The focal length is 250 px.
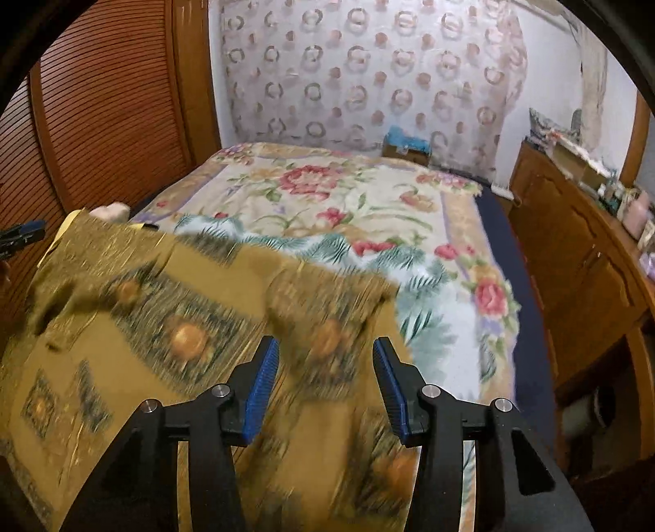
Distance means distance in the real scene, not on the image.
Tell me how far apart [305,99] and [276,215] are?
1298 mm

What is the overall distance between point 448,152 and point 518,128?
61.7cm

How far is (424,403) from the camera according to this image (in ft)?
0.245

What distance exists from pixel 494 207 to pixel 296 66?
5.249 ft

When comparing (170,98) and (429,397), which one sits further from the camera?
(170,98)

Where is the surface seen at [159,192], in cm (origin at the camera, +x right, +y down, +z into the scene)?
(-74.5, -38.5, 91.3)

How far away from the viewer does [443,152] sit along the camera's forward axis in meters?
1.543

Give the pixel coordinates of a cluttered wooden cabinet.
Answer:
(573, 245)

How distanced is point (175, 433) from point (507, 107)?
2.102 metres

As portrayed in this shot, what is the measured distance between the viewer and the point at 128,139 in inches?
25.73

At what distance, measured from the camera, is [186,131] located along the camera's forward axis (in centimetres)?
94.4

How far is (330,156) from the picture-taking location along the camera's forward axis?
1.207m

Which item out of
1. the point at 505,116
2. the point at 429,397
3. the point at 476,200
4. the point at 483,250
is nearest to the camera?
the point at 429,397

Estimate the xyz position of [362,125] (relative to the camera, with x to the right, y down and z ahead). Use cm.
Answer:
(25.8, -111.2, 158.8)

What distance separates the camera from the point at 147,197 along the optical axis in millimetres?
858

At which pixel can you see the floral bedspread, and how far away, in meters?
[327, 204], 0.899 meters

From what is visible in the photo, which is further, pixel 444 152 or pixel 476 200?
pixel 444 152

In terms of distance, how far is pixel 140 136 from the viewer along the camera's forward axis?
0.706 m

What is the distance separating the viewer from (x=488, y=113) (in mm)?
1210
